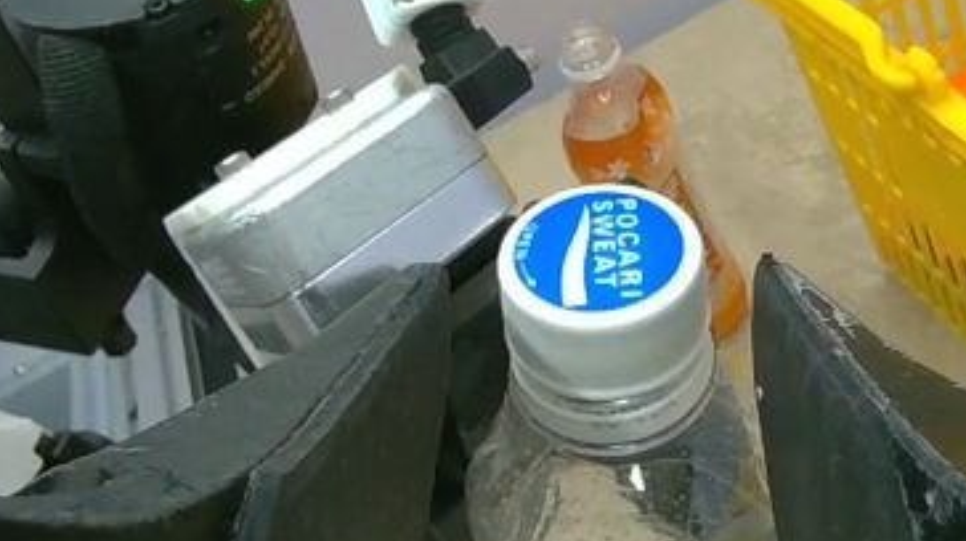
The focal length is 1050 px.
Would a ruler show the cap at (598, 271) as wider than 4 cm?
no

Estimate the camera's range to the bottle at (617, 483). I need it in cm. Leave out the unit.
15.3

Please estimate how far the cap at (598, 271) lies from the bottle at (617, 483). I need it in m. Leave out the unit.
0.034

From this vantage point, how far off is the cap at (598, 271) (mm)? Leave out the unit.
142

